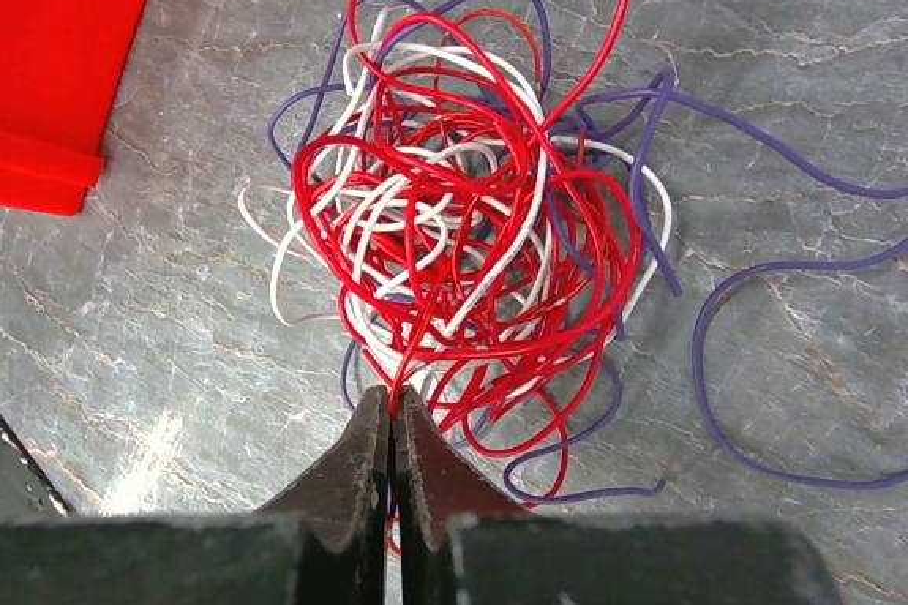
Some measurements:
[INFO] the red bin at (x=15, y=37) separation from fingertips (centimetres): 21.2
